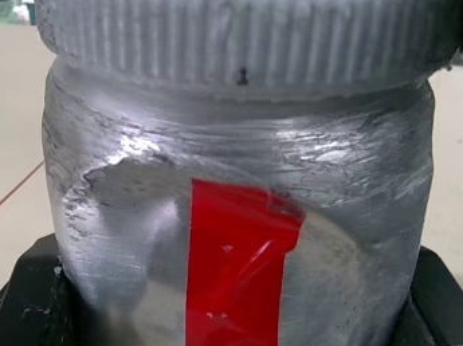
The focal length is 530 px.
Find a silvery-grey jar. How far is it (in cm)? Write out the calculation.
Position in the image: (244, 318)
Endpoints: (54, 218), (423, 218)
Size in pixels = 423 − 54 = 369 px
Physical size ≈ 4.6 cm
Distance = focal length × physical size ÷ size in pixels = 530 × 4.6 ÷ 369 = 6.6 cm
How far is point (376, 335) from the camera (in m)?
0.07
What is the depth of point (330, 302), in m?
0.06
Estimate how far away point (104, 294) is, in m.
0.07
